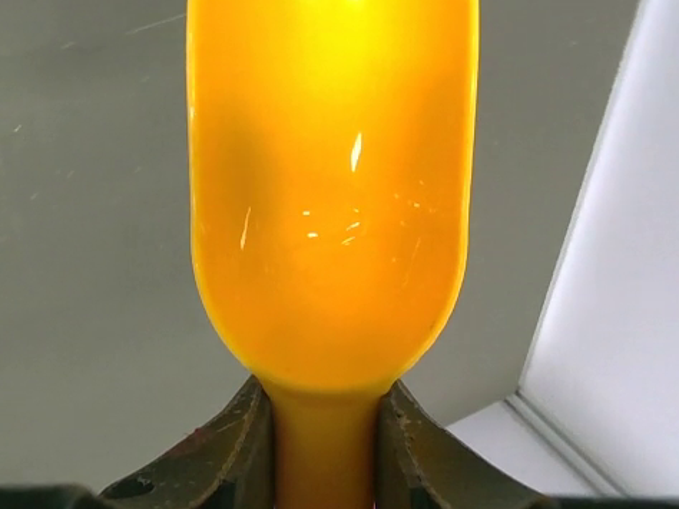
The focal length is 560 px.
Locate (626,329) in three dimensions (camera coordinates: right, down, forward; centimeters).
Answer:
(32.7, 8.5, 62.7)

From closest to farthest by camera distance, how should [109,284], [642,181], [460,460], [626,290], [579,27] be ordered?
[460,460] < [109,284] < [579,27] < [642,181] < [626,290]

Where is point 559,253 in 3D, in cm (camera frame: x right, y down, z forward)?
(25.6, -0.1, 65.0)

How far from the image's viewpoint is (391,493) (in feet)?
0.298

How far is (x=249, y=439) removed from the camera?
9.3cm

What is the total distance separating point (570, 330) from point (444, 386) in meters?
0.178

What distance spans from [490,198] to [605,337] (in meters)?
0.261

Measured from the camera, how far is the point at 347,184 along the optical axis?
0.105 metres

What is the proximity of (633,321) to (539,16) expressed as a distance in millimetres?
355

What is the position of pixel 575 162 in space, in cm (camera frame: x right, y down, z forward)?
(24.0, -9.3, 57.4)

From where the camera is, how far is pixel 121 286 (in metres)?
0.384

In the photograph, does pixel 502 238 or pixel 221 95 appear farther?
pixel 502 238

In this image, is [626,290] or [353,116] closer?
[353,116]

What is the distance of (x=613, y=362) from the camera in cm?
65.4

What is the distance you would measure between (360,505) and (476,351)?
58.4 cm

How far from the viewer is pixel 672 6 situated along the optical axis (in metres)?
0.501

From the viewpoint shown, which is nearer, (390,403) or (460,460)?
(460,460)

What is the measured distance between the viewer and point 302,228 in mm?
107

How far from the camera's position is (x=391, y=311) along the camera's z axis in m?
0.111

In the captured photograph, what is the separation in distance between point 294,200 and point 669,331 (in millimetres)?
603

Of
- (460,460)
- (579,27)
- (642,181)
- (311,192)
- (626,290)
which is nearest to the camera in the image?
(460,460)

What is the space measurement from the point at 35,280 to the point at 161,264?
79 millimetres

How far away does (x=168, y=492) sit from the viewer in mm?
72
